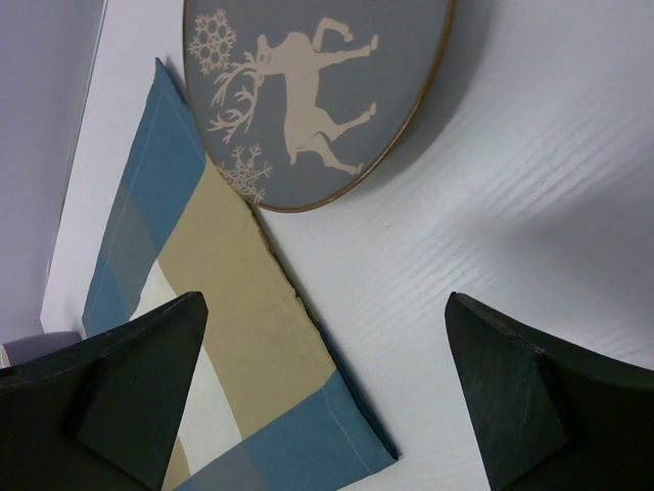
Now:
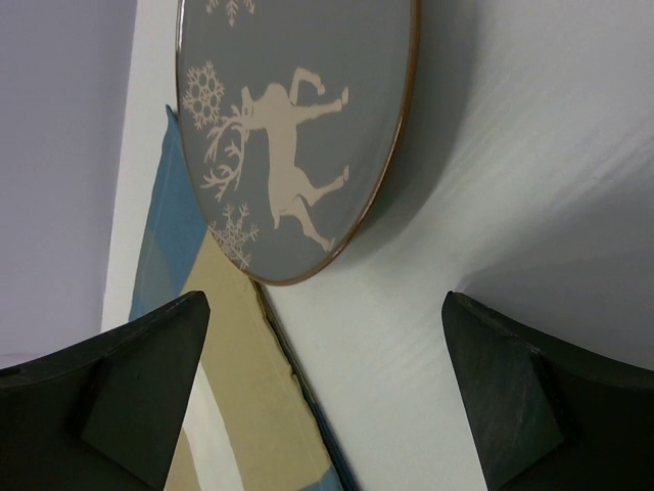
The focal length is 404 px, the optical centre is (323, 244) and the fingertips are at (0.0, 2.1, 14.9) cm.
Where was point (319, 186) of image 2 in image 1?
[342, 123]
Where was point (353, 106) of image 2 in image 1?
[382, 51]
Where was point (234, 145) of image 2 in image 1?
[246, 90]
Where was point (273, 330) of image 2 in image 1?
[276, 260]
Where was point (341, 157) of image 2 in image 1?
[368, 96]
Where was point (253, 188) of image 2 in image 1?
[267, 130]
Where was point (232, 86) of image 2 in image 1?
[246, 34]
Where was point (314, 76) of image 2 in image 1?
[341, 25]
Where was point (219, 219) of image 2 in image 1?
[227, 160]
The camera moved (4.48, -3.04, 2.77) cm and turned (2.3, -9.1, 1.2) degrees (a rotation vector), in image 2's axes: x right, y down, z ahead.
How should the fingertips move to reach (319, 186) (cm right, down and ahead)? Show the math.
In image 1: (342, 123)
Lens distortion: small
With the camera's turn undone = (342, 123) rotated by (-2.3, 9.1, -1.2) degrees = (404, 137)
Parallax in x = 404 − 319 = 85 px
Pixels from centre = 404 − 323 = 81 px
Depth = (focal length × move right − pixels from centre × move ahead) ÷ parallax = (404 × 4.48 − 81 × 2.77) ÷ 85 = (1809.92 − 224.37) ÷ 85 = 1585.55 ÷ 85 = 18.7 cm
Right of the camera = (x − centre x) × depth ÷ focal length = (319 − 323) × 18.7 ÷ 404 = -0.2 cm
Down from the camera = (y − centre y) × depth ÷ focal length = (186 − 244) × 18.7 ÷ 404 = -2.7 cm
From the fingertips = (right, down, depth) − fingertips = (-0.2, -2.7, 18.7) − (0.0, 2.1, 14.9) = (-0.2, -4.8, 3.8) cm
If I closed now, would that point be between the fingertips? no
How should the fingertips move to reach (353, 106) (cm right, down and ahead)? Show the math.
In image 1: (382, 51)
Lens distortion: small
With the camera's turn undone = (382, 51) rotated by (-2.3, 9.1, -1.2) degrees = (444, 62)
Parallax in x = 444 − 353 = 91 px
Pixels from centre = 444 − 323 = 121 px
Depth = (focal length × move right − pixels from centre × move ahead) ÷ parallax = (404 × 4.48 − 121 × 2.77) ÷ 91 = (1809.92 − 335.17) ÷ 91 = 1474.75 ÷ 91 = 16.2 cm
Right of the camera = (x − centre x) × depth ÷ focal length = (353 − 323) × 16.2 ÷ 404 = 1.2 cm
Down from the camera = (y − centre y) × depth ÷ focal length = (106 − 244) × 16.2 ÷ 404 = -5.5 cm
From the fingertips = (right, down, depth) − fingertips = (1.2, -5.5, 16.2) − (0.0, 2.1, 14.9) = (1.2, -7.6, 1.3) cm
If I closed now, would that point be between the fingertips? no
